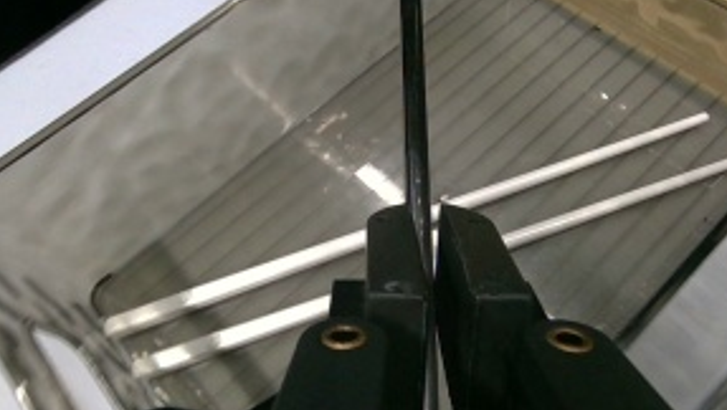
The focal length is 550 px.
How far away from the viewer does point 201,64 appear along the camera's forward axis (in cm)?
18.6

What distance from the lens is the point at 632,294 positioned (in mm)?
193

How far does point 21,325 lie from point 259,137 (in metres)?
0.114

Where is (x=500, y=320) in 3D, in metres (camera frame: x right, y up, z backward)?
(0.018, -0.015, -0.073)

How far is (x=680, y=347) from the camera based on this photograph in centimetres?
18.3

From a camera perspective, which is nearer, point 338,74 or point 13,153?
point 13,153

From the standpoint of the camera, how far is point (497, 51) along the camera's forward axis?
24.9cm

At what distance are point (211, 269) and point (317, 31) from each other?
0.102 meters

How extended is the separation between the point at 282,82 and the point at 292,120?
2.4 cm

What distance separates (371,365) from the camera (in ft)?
0.212

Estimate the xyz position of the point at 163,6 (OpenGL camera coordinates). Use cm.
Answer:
(-10.4, 10.3, -28.6)

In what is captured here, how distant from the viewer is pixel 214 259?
219 mm

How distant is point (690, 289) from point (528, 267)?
56 mm

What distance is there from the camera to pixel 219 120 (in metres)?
0.208

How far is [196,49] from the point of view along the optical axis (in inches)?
7.08

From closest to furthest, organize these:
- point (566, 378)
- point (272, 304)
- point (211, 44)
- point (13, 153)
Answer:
point (566, 378) < point (13, 153) < point (211, 44) < point (272, 304)

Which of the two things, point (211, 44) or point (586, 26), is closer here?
point (211, 44)

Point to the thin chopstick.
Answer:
(414,94)
